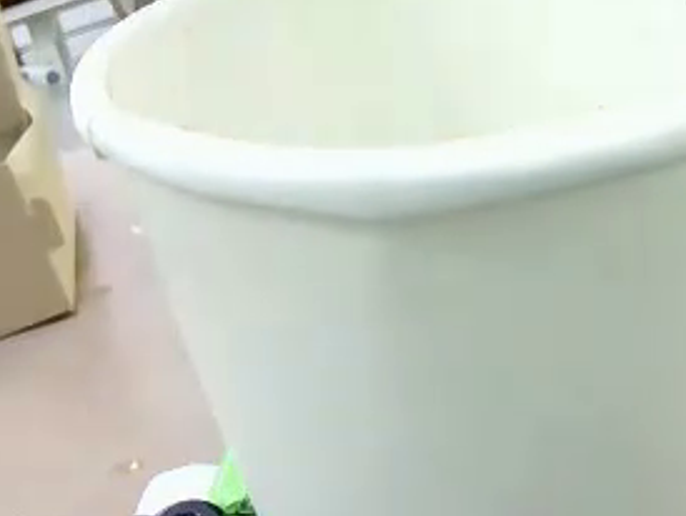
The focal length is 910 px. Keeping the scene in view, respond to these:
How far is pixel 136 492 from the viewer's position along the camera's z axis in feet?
1.14

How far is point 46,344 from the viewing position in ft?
1.57

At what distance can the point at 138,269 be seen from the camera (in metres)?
0.54

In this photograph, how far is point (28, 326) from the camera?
49.8 centimetres

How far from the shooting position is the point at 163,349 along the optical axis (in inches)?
17.50

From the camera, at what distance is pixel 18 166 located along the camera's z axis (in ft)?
1.54

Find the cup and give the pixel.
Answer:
(499, 326)

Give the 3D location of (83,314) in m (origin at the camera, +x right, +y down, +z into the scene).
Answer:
(-0.145, 0.033, 0.498)

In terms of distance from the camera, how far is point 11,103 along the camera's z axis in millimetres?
539

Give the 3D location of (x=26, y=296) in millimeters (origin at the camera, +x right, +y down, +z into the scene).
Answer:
(-177, 25, 490)

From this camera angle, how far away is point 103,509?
1.132 ft
